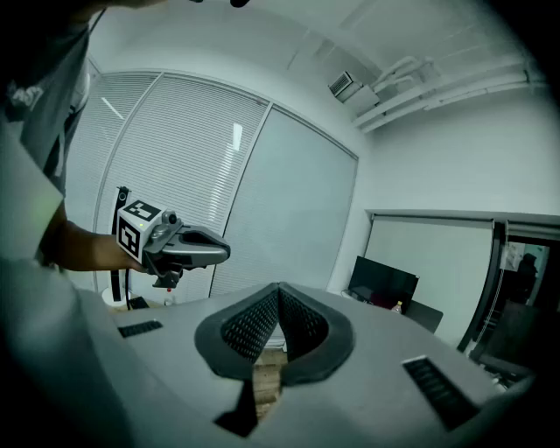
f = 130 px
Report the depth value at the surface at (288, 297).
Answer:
9.3 cm
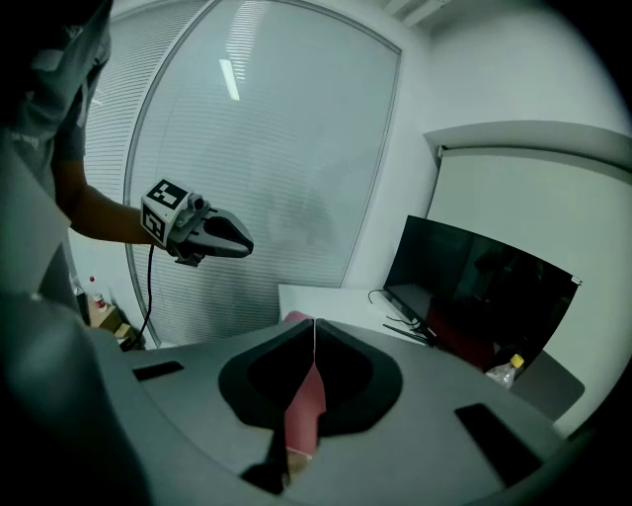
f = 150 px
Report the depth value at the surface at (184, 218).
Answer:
19.1 cm
